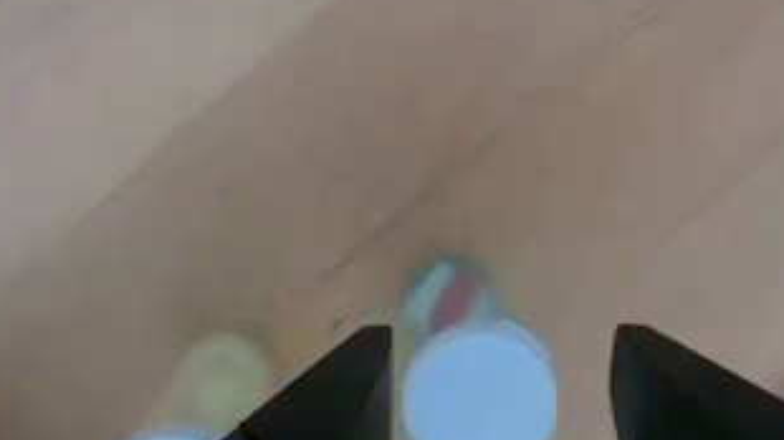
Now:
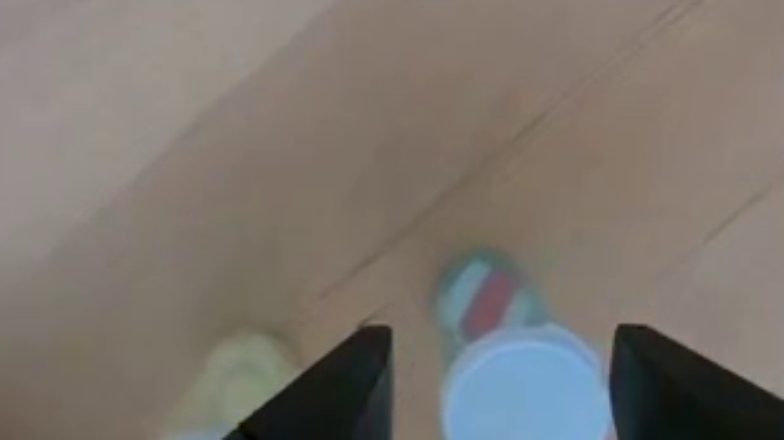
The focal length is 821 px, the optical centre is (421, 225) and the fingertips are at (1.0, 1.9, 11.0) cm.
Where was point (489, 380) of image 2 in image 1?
[448, 371]
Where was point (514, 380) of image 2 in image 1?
[470, 371]
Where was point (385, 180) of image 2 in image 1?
[355, 188]
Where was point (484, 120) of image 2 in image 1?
[448, 131]
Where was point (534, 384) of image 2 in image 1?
[489, 375]
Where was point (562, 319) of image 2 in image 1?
[518, 316]
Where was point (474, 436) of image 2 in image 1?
[434, 423]
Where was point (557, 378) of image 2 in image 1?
[512, 369]
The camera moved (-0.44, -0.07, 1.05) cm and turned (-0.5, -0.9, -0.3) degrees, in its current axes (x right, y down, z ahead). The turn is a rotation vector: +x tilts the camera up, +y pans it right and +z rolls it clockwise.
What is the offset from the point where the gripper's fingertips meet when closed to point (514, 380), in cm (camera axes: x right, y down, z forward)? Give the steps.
Match in image 1: (470, 371)
Lens distortion: small
Without the rotation = (470, 371) rotated by (0.5, 0.9, 0.3) degrees = (482, 364)
Shift in x = 482 - 514 = -32 px
Pixels from centre = 482 - 421 = 61 px
Depth = (focal length * move right - pixels from centre * move ahead) / shift = (821 * (-0.44) - 61 * 1.05) / (-32) = (-361.24 - 64.05) / (-32) = -425.29 / (-32) = 13.3 cm
Right of the camera = (x - centre x) * depth / focal length = (514 - 421) * 13.3 / 821 = 1.5 cm
Down from the camera = (y - centre y) * depth / focal length = (380 - 225) * 13.3 / 821 = 2.5 cm
Offset = (right, down, depth) - fingertips = (1.5, 2.5, 13.3) - (1.0, 1.9, 11.0) = (0.5, 0.6, 2.3) cm
Would the fingertips close on that exact spot? no
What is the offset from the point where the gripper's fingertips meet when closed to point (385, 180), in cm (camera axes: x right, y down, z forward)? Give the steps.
Match in image 1: (355, 188)
Lens distortion: small
Without the rotation = (355, 188) rotated by (0.5, 0.9, 0.3) degrees = (368, 181)
Shift in x = 368 - 385 = -17 px
Pixels from centre = 368 - 421 = -53 px
Depth = (focal length * move right - pixels from centre * move ahead) / shift = (821 * (-0.44) - (-53) * 1.05) / (-17) = (-361.24 - (-55.65)) / (-17) = -305.59 / (-17) = 18.0 cm
Right of the camera = (x - centre x) * depth / focal length = (385 - 421) * 18.0 / 821 = -0.8 cm
Down from the camera = (y - centre y) * depth / focal length = (180 - 225) * 18.0 / 821 = -1.0 cm
Offset = (right, down, depth) - fingertips = (-0.8, -1.0, 18.0) - (1.0, 1.9, 11.0) = (-1.8, -2.9, 7.0) cm
Would the fingertips close on that exact spot? no
